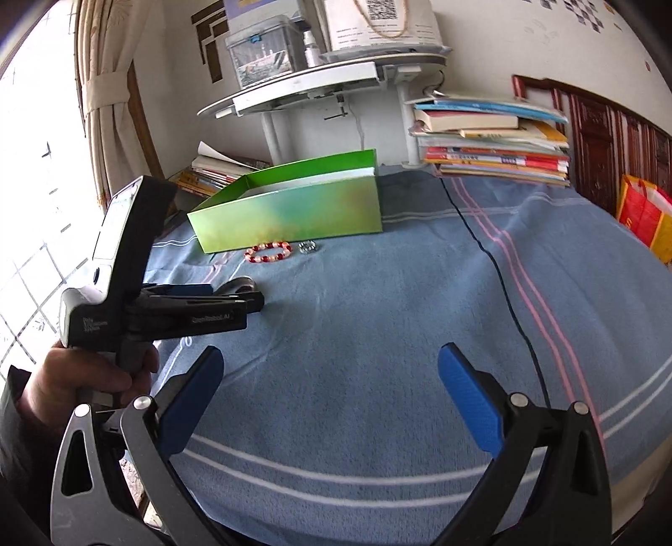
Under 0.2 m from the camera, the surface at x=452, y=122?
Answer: no
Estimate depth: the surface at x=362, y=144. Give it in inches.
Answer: 24.6 in
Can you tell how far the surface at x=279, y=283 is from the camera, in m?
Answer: 0.265 m
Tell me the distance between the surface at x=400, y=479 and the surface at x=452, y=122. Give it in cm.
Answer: 45.9 cm
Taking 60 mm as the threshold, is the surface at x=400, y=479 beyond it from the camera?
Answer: yes
